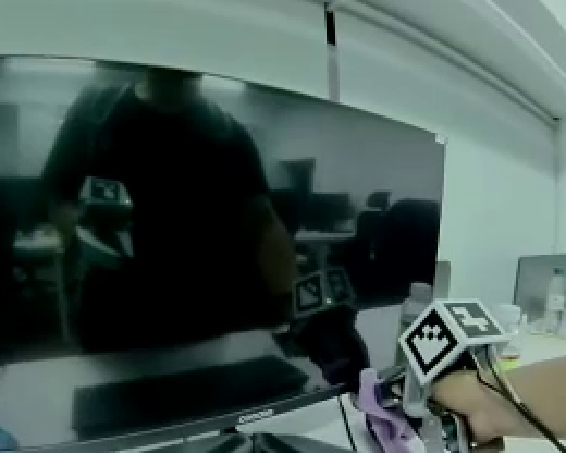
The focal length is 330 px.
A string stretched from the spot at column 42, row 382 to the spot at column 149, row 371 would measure 100 millimetres.
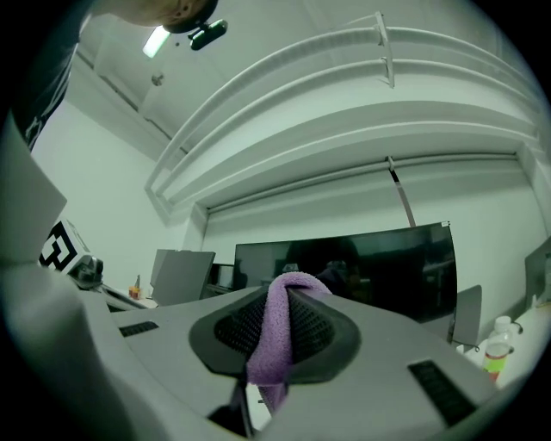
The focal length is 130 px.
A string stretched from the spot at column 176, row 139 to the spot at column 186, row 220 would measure 853 millimetres.
